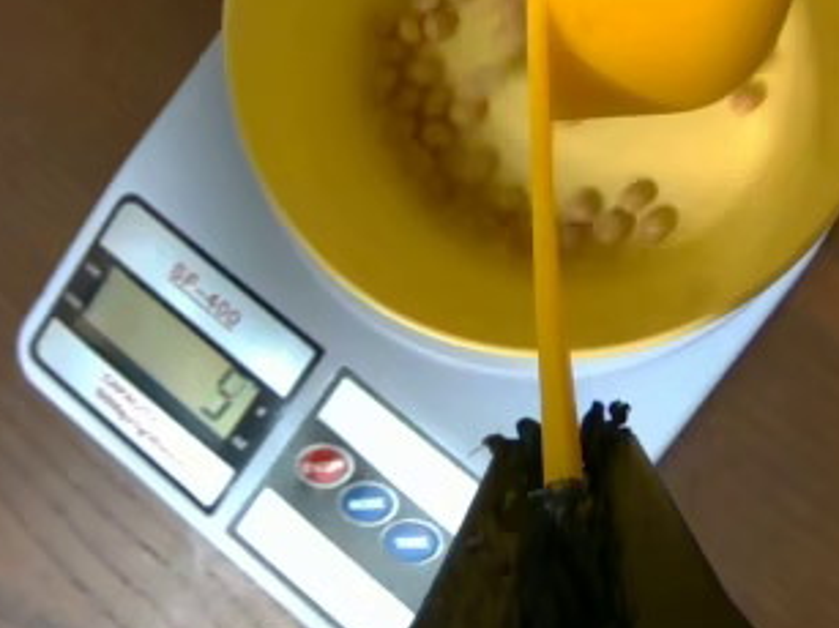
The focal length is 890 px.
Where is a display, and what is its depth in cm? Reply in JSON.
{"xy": [127, 315], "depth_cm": 23.0}
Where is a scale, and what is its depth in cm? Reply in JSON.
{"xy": [296, 416], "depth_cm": 22.1}
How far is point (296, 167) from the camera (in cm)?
16.7
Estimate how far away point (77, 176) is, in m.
0.254
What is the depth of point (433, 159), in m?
0.196
